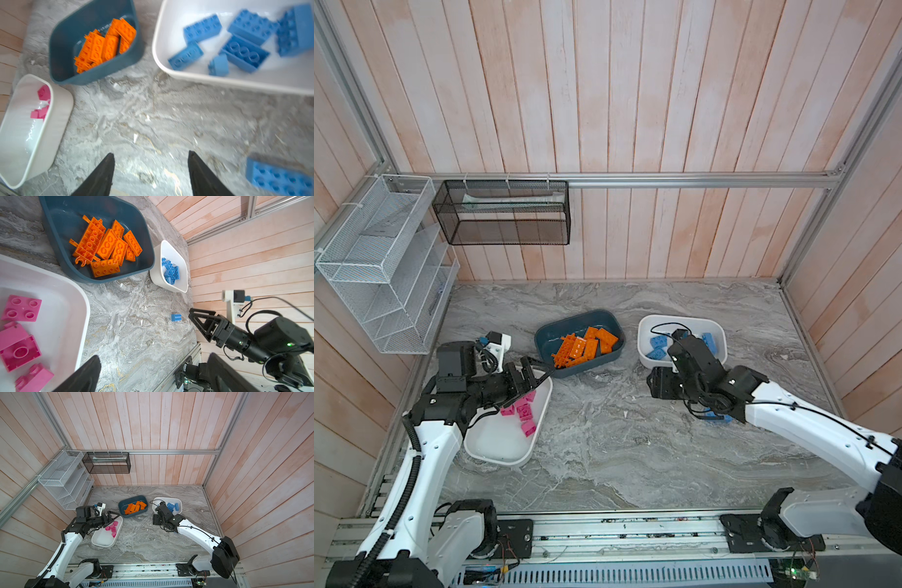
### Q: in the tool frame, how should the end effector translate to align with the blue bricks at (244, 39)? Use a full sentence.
For a straight-on approach to the blue bricks at (244, 39), shift the end effector 0.180 metres right and 0.085 metres up.

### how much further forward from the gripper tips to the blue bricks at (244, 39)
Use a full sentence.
Ignoring sideways offset, the blue bricks at (244, 39) are ahead of the fingertips along the gripper's pointing direction by 0.162 metres.

